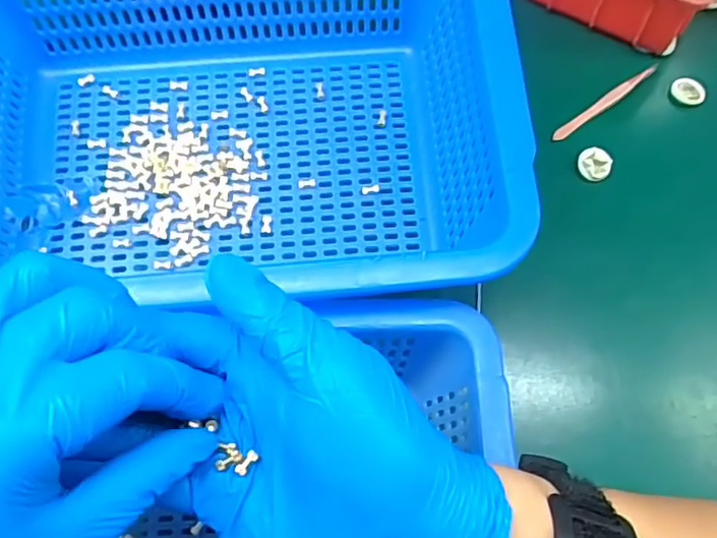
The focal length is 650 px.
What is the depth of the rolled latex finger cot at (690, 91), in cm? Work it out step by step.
Edge pixels: (669, 91), (706, 91)
Actual size parallel to the image plane: about 2.4 cm
Size in the image = 706 - 669 = 37 px
Distance = focal length * actual size / size in the image = 650 * 2.4 / 37 = 42.2 cm
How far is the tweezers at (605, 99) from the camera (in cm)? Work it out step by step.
Edge pixels: (552, 140), (657, 65)
Actual size parallel to the image plane: about 8.2 cm
Size in the image = sqrt((657 - 552)^2 + (140 - 65)^2) = 129 px
Distance = focal length * actual size / size in the image = 650 * 8.2 / 129 = 41.3 cm
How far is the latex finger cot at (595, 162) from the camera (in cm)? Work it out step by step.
Edge pixels: (576, 164), (613, 164)
Actual size parallel to the image plane: about 2.2 cm
Size in the image = 613 - 576 = 37 px
Distance = focal length * actual size / size in the image = 650 * 2.2 / 37 = 38.6 cm
